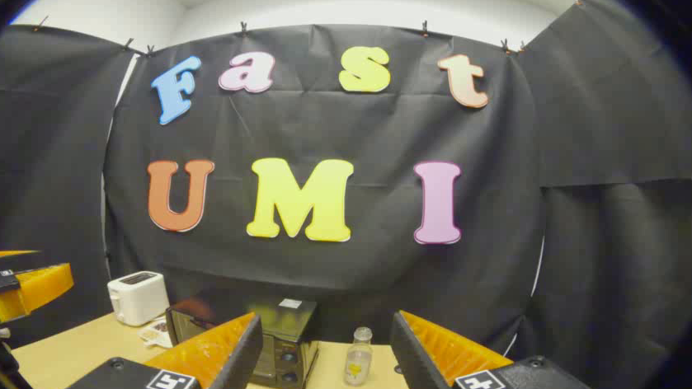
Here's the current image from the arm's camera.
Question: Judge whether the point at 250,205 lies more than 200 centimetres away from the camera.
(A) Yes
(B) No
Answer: B

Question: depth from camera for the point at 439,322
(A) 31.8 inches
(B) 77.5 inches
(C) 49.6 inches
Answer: A

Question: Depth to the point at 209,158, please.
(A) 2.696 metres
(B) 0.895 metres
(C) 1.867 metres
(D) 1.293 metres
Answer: B

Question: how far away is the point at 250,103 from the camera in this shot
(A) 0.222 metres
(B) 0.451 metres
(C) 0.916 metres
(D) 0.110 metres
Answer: C

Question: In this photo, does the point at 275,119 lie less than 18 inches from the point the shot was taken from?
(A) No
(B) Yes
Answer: A

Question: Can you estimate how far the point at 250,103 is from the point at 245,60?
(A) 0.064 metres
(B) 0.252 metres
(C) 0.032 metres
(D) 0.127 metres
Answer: B

